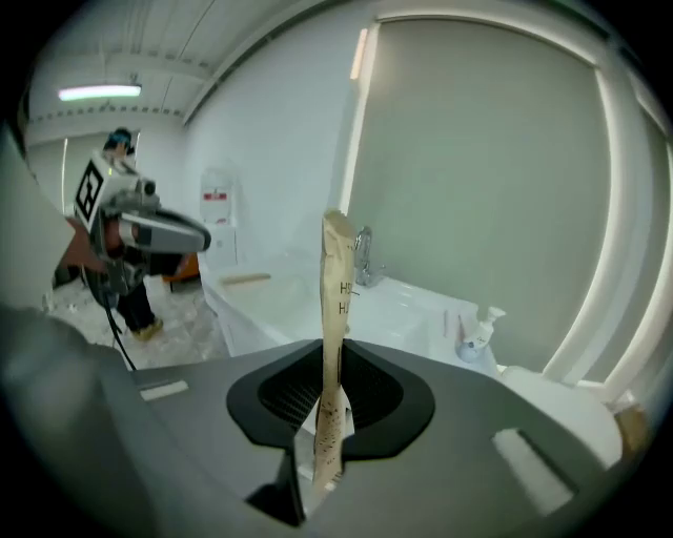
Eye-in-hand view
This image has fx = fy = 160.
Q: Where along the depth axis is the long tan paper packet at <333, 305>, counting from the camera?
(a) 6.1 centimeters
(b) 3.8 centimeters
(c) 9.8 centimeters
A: c
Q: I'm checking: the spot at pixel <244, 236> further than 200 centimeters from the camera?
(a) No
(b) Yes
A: a
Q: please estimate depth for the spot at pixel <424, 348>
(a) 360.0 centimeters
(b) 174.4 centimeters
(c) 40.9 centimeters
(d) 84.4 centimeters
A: c
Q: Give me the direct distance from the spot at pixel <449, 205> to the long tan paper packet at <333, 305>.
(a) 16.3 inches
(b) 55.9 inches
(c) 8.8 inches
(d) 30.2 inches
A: d
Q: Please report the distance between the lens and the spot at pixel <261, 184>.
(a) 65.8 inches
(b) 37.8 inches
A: b
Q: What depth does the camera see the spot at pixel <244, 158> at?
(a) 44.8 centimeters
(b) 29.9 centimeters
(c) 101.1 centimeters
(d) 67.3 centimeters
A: c
